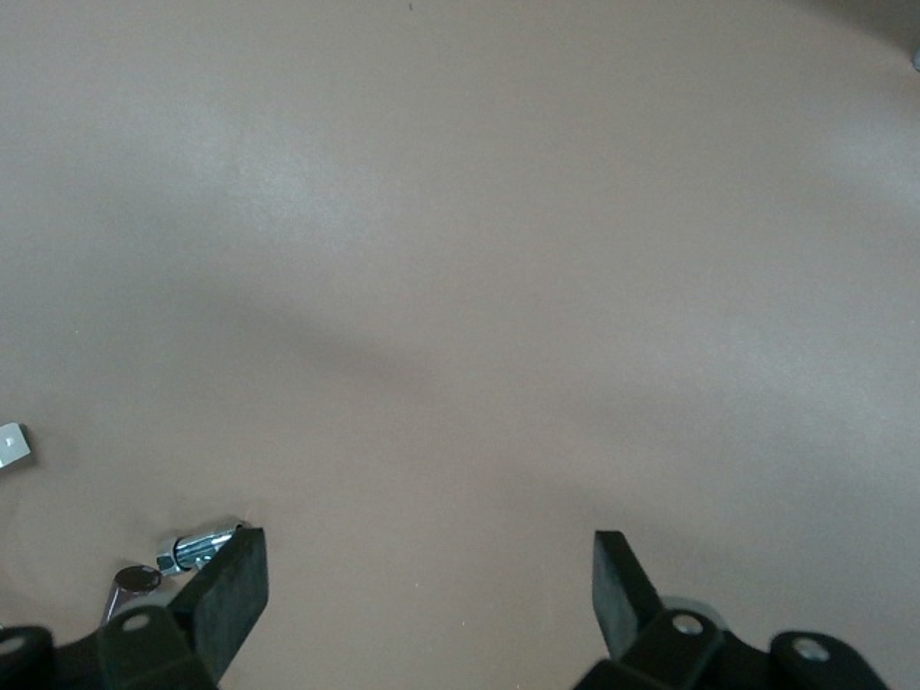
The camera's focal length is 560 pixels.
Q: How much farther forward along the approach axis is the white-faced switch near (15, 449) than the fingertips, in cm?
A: 22.8 centimetres.
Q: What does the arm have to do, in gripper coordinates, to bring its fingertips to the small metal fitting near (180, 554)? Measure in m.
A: Left: 0.185 metres / down: 0.096 metres / forward: 0.207 metres.
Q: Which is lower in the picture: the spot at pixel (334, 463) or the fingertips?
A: The fingertips.
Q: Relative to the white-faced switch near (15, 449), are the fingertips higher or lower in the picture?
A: Lower.
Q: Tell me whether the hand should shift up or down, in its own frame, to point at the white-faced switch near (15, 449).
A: Down.
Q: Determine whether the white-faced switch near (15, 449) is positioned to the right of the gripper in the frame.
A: No.
